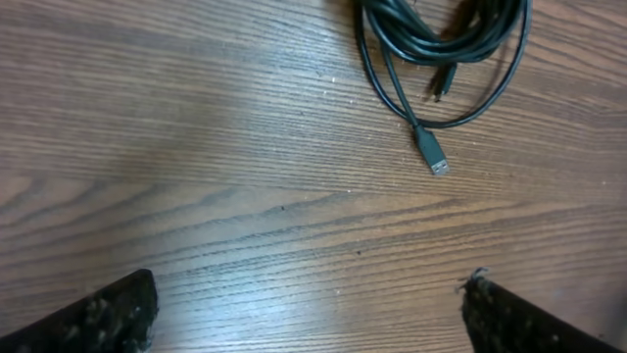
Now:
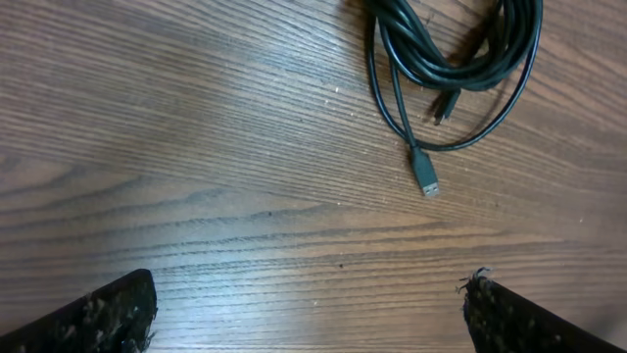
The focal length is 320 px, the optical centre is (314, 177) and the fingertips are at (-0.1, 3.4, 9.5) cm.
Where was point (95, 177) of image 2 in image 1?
[115, 190]
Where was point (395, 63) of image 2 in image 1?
[386, 45]
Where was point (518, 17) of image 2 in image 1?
out of view
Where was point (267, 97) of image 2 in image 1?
[266, 95]
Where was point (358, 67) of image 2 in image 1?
[351, 54]
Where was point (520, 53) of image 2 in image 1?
[512, 19]
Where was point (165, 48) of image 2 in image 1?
[165, 61]
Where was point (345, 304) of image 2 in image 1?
[368, 290]
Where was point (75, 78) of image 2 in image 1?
[87, 100]
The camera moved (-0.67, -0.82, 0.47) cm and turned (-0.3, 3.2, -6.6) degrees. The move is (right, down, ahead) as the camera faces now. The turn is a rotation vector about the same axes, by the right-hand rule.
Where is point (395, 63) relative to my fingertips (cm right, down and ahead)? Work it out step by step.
Same point in image 1: (386, 45)
Lens distortion: small
Without the rotation = (386, 45) rotated by (0.3, -3.2, 6.6) degrees = (382, 53)
Disparity in x = 382 - 395 = -13 px
Pixels from centre = 382 - 314 = 68 px
Depth = (focal length * move right - pixels from centre * move ahead) / disparity = (320 * (-0.67) - 68 * 0.47) / (-13) = (-214.4 - 31.96) / (-13) = -246.36 / (-13) = 19.0 cm
Right of the camera = (x - centre x) * depth / focal length = (395 - 314) * 19.0 / 320 = 4.8 cm
Down from the camera = (y - centre y) * depth / focal length = (63 - 177) * 19.0 / 320 = -6.8 cm
Offset = (right, down, depth) - fingertips = (4.8, -6.8, 19.0) - (-0.1, 3.4, 9.5) = (4.9, -10.2, 9.5) cm
Would the fingertips close on that exact spot? no
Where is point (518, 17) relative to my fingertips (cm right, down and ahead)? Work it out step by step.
Same point in image 1: out of view, so can't triangulate
Depth ~ 20.1 cm
Right of the camera ~ 13.0 cm
Down from the camera ~ -10.2 cm
Offset = (right, down, depth) - fingertips = (13.0, -10.2, 20.1) - (-0.1, 3.4, 9.5) = (13.1, -13.6, 10.6) cm
Would the fingertips close on that exact spot? no
